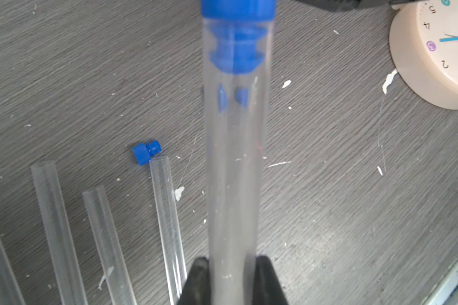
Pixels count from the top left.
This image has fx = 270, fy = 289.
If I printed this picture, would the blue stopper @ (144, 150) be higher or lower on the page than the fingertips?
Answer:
Higher
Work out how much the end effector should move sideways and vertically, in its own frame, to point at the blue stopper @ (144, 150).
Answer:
6.4 cm to the left; 3.3 cm down
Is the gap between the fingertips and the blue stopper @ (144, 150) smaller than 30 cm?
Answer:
Yes
